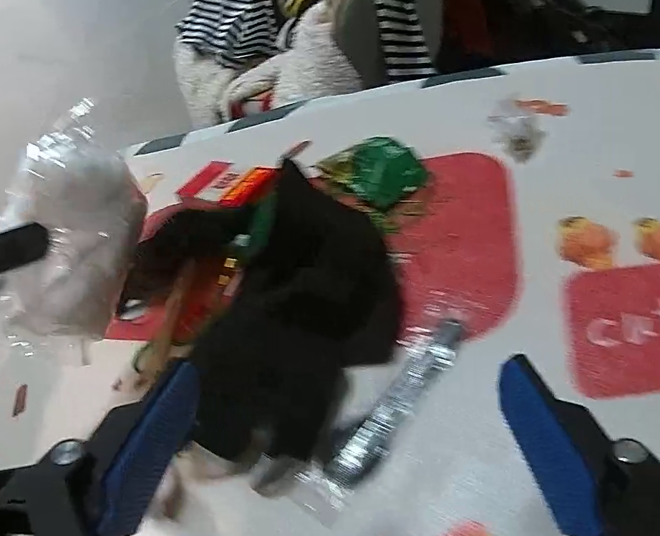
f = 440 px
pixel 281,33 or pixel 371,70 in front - pixel 371,70
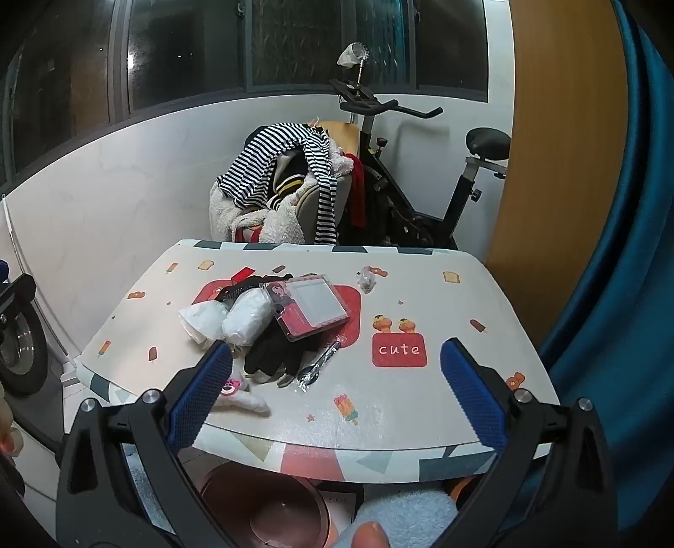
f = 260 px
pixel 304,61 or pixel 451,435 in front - pixel 451,435
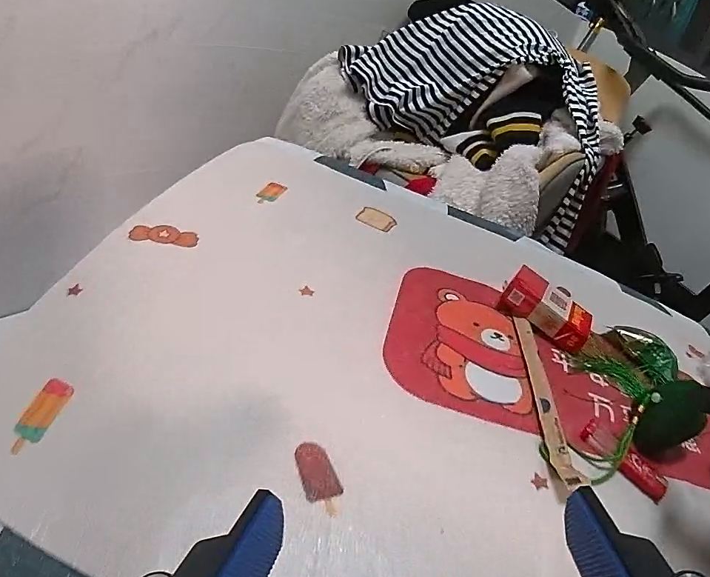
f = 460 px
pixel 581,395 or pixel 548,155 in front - pixel 581,395
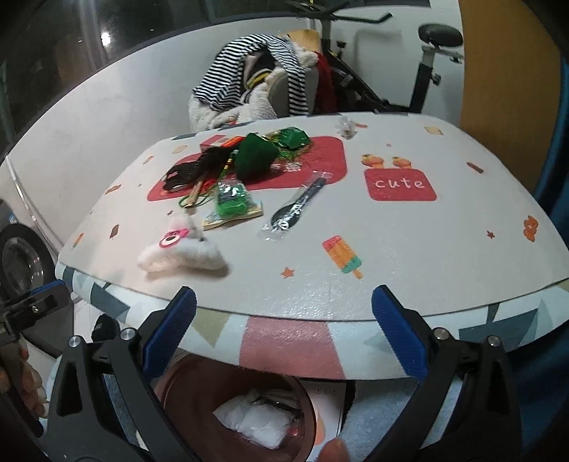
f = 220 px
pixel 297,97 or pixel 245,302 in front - pixel 245,302
